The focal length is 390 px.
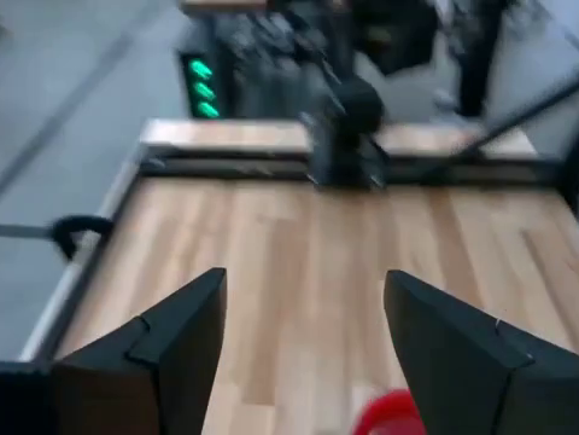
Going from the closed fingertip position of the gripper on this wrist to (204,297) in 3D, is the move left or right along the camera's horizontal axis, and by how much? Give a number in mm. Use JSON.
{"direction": "left", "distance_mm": 25}

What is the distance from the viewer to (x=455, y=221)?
0.62 meters

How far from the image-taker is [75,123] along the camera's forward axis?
2.58m

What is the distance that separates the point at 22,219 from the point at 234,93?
1308 mm

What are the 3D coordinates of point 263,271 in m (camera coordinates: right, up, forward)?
(-0.038, -0.078, 0.565)

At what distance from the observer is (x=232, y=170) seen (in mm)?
710

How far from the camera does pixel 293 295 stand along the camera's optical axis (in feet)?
1.76

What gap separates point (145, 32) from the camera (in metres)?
3.64

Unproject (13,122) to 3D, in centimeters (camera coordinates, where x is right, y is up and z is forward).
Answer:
(-188.1, 64.7, 259.0)

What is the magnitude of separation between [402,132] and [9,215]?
2.09 m

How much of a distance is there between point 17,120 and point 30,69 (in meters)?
0.81

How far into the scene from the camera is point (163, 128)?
80.6 cm

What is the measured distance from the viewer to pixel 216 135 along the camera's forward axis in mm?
782

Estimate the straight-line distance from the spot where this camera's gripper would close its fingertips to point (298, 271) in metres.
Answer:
0.46

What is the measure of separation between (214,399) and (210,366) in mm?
397

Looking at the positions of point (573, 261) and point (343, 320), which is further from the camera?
point (573, 261)

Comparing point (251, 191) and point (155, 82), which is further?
point (155, 82)

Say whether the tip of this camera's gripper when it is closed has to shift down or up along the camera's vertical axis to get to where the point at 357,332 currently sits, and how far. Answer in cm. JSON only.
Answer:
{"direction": "down", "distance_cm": 12.6}

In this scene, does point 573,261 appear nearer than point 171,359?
No

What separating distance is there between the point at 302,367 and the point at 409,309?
0.41m

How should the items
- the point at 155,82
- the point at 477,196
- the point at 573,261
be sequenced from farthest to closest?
1. the point at 155,82
2. the point at 477,196
3. the point at 573,261

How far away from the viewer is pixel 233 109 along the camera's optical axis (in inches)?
86.27

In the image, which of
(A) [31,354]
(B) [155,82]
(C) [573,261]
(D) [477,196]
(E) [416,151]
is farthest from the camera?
(B) [155,82]

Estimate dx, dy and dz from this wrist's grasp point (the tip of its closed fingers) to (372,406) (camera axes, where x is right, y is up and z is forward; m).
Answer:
(0.071, -0.159, 0.260)

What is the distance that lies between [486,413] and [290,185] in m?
0.64

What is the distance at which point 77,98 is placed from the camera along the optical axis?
110.59 inches

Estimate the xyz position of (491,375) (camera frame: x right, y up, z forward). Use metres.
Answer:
(0.032, -0.025, 0.063)
